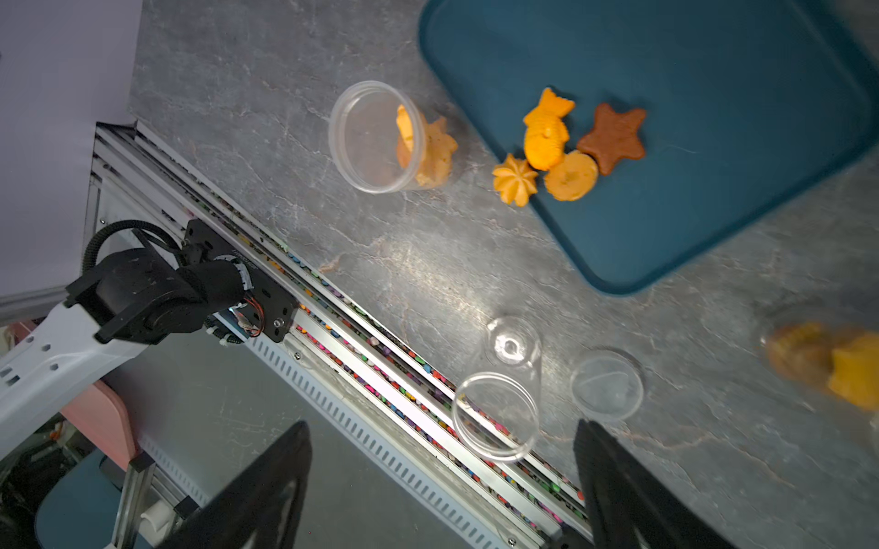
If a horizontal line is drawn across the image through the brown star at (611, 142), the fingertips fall below it.
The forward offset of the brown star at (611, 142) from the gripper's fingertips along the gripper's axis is 20.2 centimetres.
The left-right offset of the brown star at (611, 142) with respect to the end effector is 13.4 centimetres to the right.
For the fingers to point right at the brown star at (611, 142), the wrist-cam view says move up.
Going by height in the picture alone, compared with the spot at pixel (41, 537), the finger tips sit higher.
